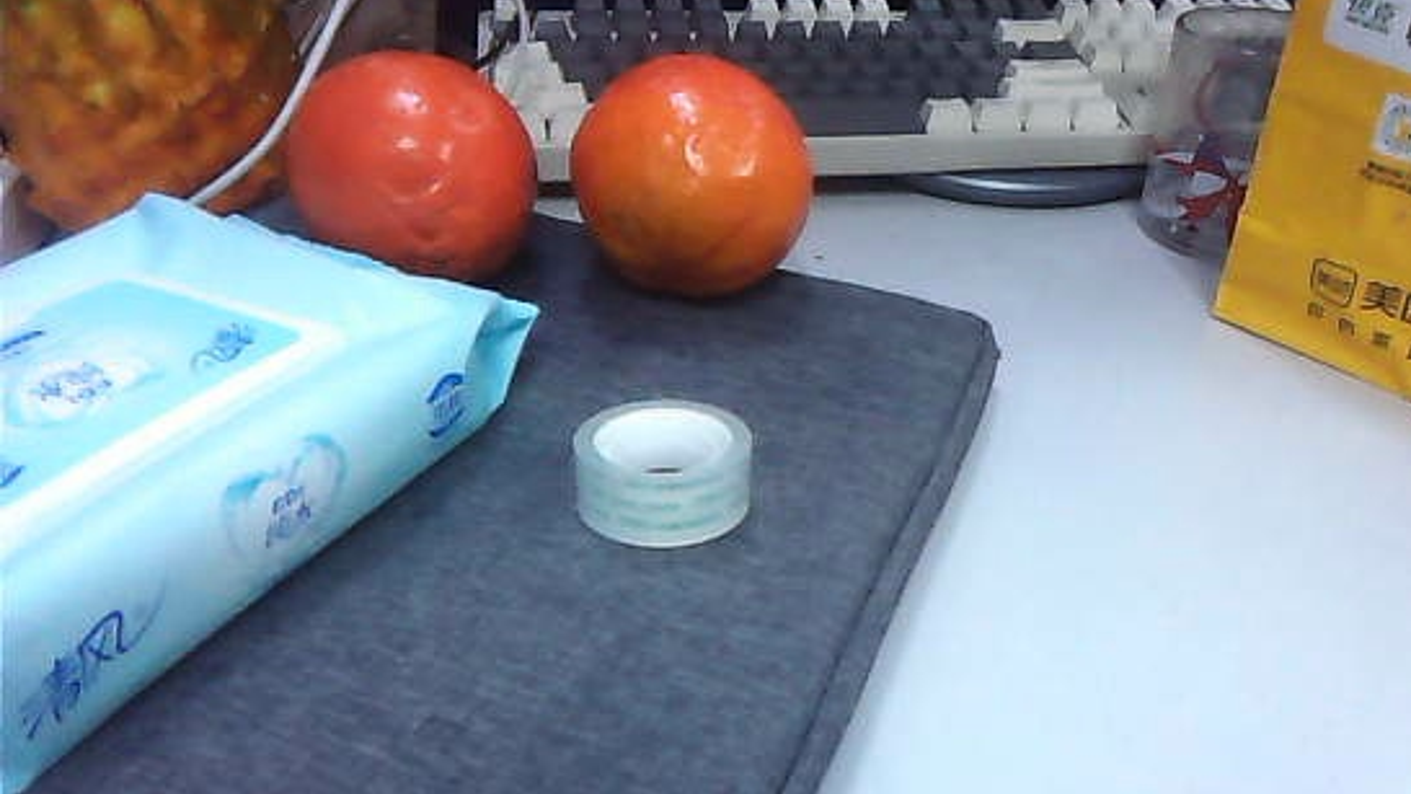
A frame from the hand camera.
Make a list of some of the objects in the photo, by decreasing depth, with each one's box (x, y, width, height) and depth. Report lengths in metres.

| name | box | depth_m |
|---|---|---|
| clear glass cup | [1137, 5, 153, 254] | 0.502 |
| orange round fruit | [571, 54, 243, 243] | 0.367 |
| orange round fruit | [287, 49, 251, 233] | 0.363 |
| clear tape roll | [574, 398, 178, 150] | 0.298 |

